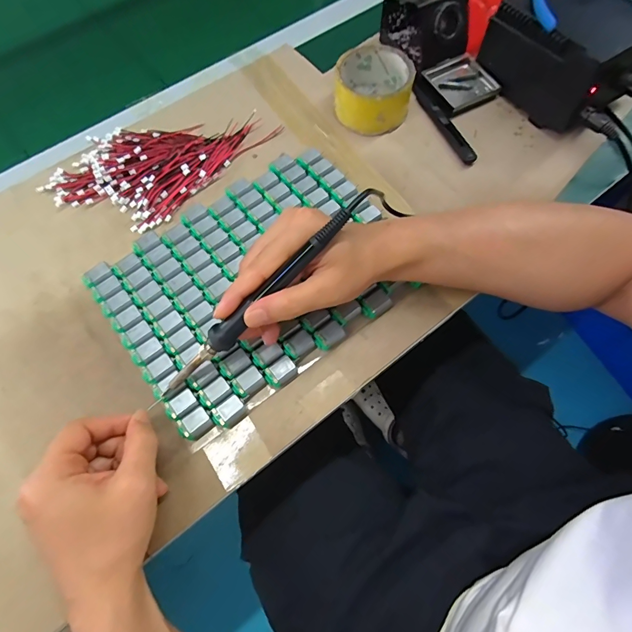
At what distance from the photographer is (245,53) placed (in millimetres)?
503

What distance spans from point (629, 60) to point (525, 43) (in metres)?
0.103

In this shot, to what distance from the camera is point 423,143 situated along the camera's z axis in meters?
0.446

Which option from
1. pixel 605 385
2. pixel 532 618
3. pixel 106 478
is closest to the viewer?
pixel 106 478

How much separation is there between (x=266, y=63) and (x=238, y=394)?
16.27 inches

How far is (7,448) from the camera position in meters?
0.327

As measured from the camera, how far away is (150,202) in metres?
0.405

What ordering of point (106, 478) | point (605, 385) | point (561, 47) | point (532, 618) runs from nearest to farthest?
point (106, 478)
point (532, 618)
point (561, 47)
point (605, 385)

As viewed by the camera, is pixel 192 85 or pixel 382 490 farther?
pixel 192 85

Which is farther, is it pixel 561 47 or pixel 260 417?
pixel 561 47

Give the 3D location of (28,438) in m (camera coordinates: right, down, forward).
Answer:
(-0.244, 0.104, 0.329)

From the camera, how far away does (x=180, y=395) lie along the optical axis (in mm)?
327

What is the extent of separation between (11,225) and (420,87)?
18.87 inches

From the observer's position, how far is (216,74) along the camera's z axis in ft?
1.592

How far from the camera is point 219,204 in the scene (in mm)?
398

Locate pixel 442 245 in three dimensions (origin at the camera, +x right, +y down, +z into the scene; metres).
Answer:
(0.102, -0.057, 0.312)

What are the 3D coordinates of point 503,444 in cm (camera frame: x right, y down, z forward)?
(21.7, 14.9, 44.8)

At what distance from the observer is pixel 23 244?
398mm

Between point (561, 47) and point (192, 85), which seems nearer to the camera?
point (561, 47)

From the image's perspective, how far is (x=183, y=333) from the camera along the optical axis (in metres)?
0.348

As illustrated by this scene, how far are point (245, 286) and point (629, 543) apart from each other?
31.7 cm

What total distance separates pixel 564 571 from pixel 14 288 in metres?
0.537

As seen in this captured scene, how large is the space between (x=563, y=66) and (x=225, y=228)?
0.374 m
